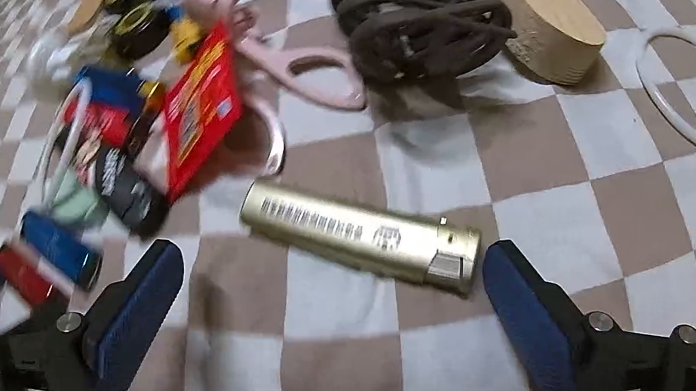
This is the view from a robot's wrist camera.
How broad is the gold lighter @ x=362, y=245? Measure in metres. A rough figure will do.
Probably around 0.02 m.
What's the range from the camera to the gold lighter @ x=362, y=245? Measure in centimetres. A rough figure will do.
11 cm, roughly.
